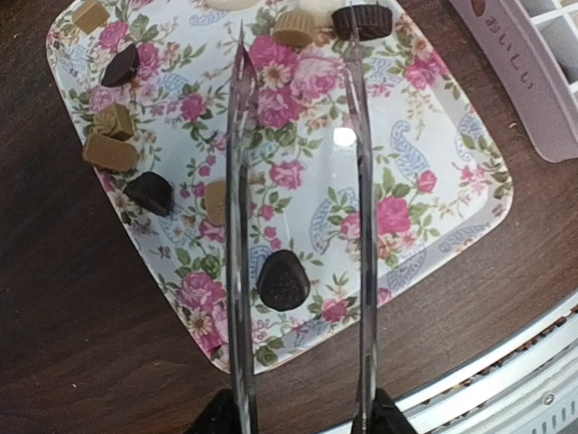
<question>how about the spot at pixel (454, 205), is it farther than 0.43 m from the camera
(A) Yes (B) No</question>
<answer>B</answer>
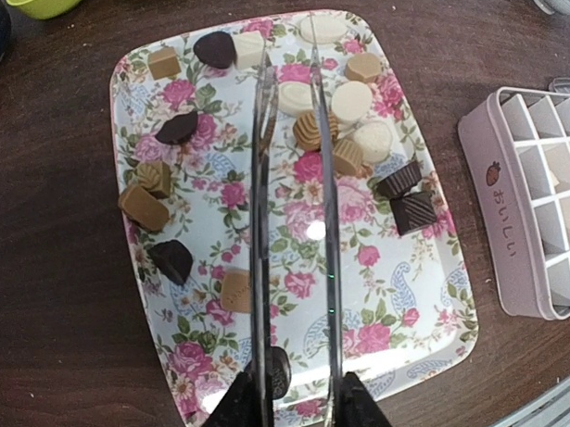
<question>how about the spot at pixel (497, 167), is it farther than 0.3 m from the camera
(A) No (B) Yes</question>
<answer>A</answer>
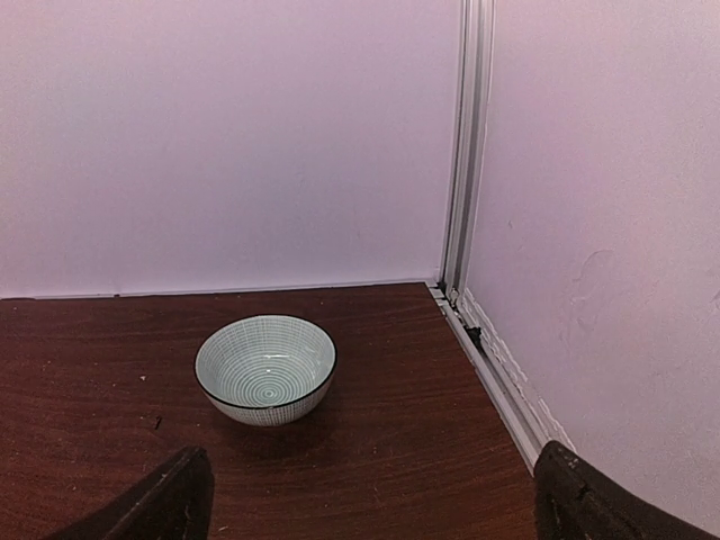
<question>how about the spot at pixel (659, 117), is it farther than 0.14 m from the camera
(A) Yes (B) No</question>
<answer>A</answer>
